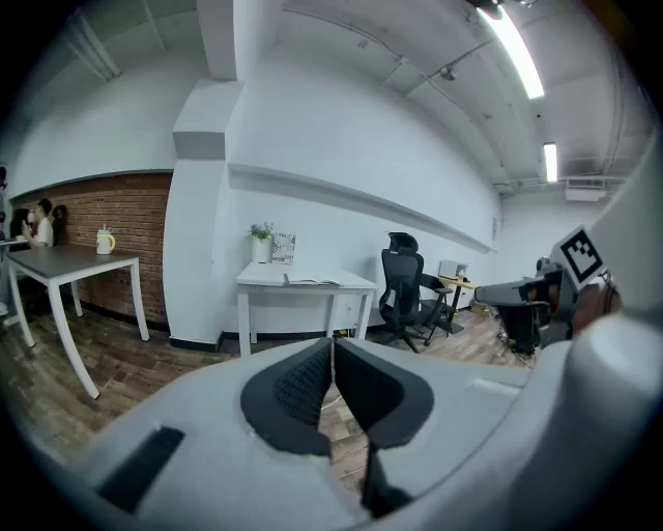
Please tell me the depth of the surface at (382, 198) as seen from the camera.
1402 mm
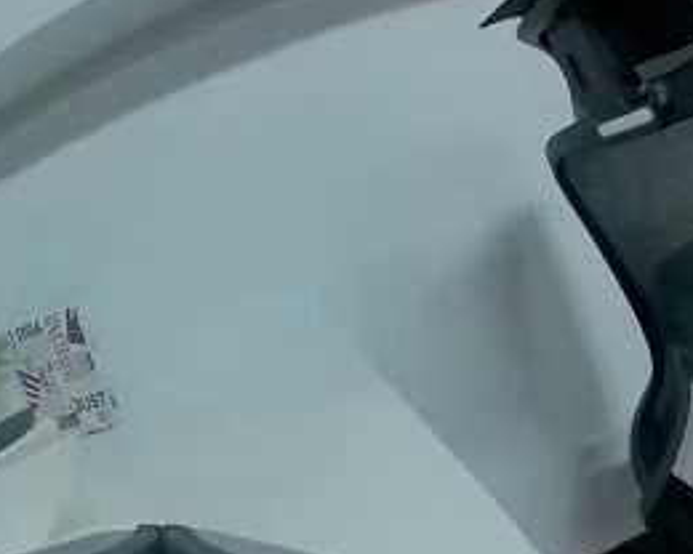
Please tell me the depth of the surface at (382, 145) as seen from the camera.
750 mm
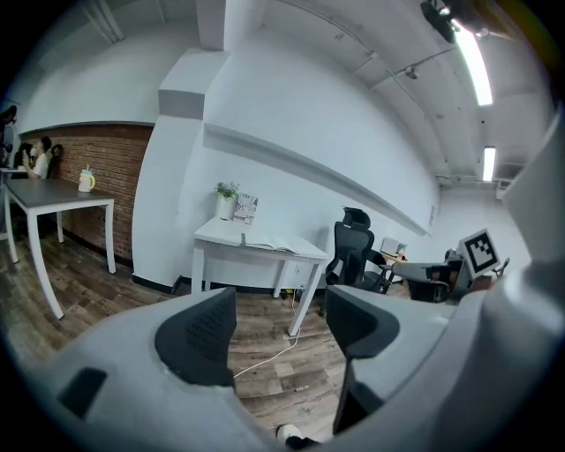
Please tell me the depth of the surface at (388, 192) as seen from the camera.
1569 mm
